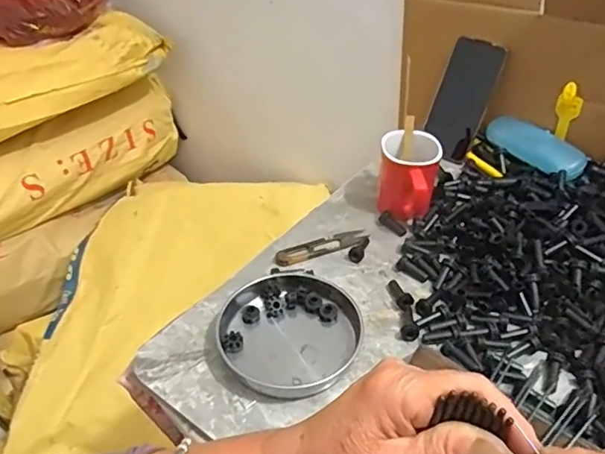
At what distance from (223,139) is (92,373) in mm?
960

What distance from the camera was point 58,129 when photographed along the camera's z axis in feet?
3.848

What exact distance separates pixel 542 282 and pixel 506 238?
2.73 inches

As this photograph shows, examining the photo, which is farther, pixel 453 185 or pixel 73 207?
pixel 73 207

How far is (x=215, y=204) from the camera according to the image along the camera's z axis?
3.712 feet

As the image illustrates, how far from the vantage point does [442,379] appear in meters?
0.250

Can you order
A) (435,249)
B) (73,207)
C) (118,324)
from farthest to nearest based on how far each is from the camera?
(73,207) > (118,324) > (435,249)

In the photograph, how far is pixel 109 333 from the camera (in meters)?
1.058

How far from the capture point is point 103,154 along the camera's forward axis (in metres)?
1.217

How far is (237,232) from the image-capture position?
110.6 centimetres

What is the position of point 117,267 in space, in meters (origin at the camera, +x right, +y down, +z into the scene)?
(-0.376, 0.084, 1.109)

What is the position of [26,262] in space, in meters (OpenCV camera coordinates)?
(-0.569, 0.074, 1.130)

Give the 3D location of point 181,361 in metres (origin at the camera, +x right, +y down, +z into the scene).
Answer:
(-0.119, 0.134, 0.533)

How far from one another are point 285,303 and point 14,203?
2.438 feet

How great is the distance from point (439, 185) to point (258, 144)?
1155 millimetres

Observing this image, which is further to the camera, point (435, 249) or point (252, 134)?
point (252, 134)

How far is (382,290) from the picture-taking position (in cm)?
60.4

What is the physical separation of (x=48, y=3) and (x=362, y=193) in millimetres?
817

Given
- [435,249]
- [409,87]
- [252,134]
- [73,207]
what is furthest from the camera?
[252,134]

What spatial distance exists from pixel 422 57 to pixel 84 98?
2.192 feet

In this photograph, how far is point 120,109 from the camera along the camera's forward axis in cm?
126.9

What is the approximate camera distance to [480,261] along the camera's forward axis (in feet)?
1.974
